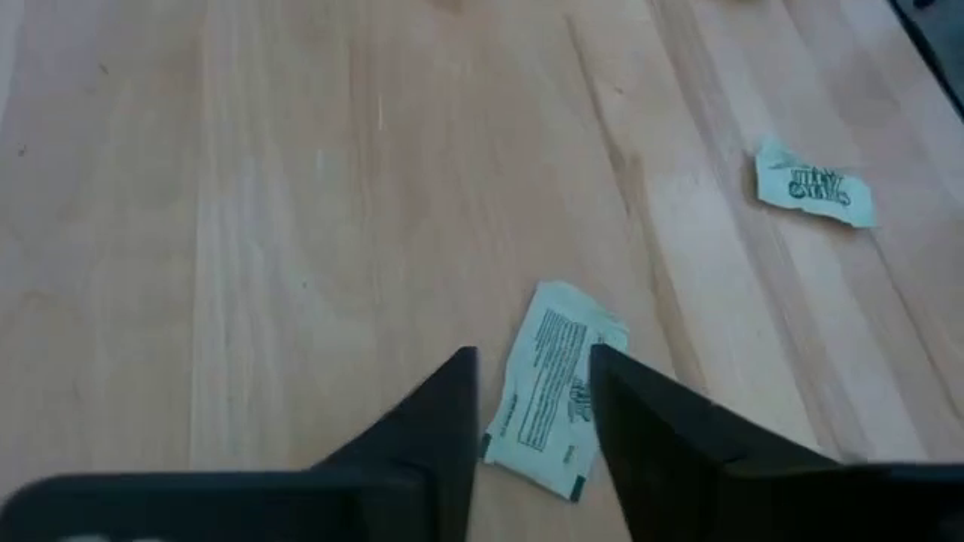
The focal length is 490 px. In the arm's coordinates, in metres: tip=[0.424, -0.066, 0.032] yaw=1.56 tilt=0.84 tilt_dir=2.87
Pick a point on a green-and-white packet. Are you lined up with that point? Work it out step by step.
Green-and-white packet: at (539, 441)
Going straight down, the gripper lands at: (486, 394)
Error right in the picture ≈ 0.016 m
Error up in the picture ≈ -0.013 m
Picture right, in the arm's axes = (cos(yaw), sin(yaw)) = (cos(1.56), sin(1.56)) = (0.011, 1.000)
Picture up, in the arm's axes = (-sin(yaw), cos(yaw)) = (-1.000, 0.011)
Move = error right × picture right + error up × picture up = 0.016 × (0.011, 1.000) + (-0.013) × (-1.000, 0.011) = (0.013, 0.016) m
Goal = tip + move = (0.424, -0.066) + (0.013, 0.016) = (0.437, -0.050) m
Length of the move = √(0.013² + 0.016²) = 0.021 m
Lined up (within 0.02 m)? 0.021 ≥ 0.02, so no
